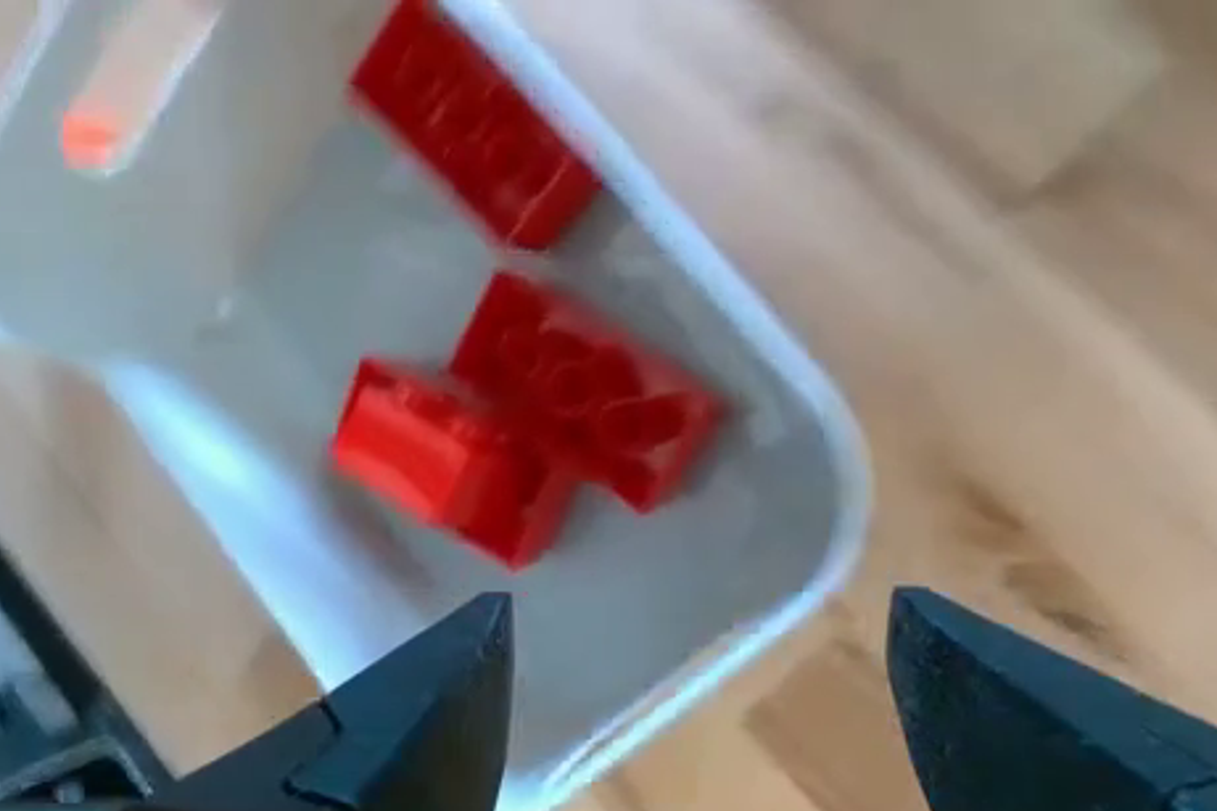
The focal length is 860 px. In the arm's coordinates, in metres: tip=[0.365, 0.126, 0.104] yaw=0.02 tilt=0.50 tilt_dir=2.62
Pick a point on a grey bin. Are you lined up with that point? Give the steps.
Grey bin: pixel (690, 608)
Where the gripper would land: (861, 511)
Offset right in the image ≈ -0.044 m
Offset up in the image ≈ -0.028 m
Image right, in the arm's axes = (cos(yaw), sin(yaw)) = (cos(0.02), sin(0.02)) = (1.000, 0.020)
Image up, in the arm's axes = (-sin(yaw), cos(yaw)) = (-0.020, 1.000)
Move = offset right × image right + offset up × image up = -0.044 × (1.000, 0.020) + (-0.028) × (-0.020, 1.000) = (-0.043, -0.029) m
New position = tip + move = (0.365, 0.126) + (-0.043, -0.029) = (0.322, 0.097) m
Length of the move = √((-0.043)² + (-0.029)²) = 0.052 m
Lined up (within 0.02 m)? 0.052 ≥ 0.02, so no
